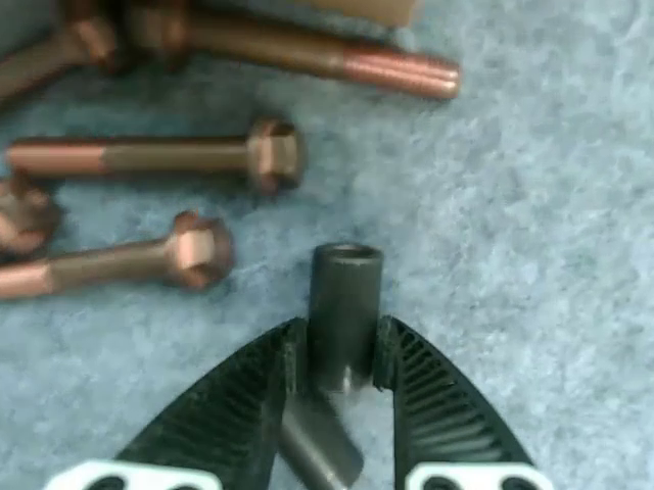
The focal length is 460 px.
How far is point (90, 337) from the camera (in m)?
0.13
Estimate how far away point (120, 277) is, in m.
0.12
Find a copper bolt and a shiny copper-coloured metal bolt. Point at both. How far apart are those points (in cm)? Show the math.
Copper bolt: at (169, 28), depth ≈ 10.0 cm
Shiny copper-coloured metal bolt: at (194, 255), depth ≈ 10.7 cm
Offset across the image ≈ 5.0 cm
Depth offset = 10.7 - 10.0 = 0.7 cm
Straight-line distance = √(offset across the image² + depth offset²) = √(5.0² + 0.7²) = 5.0 cm
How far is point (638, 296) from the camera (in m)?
0.12
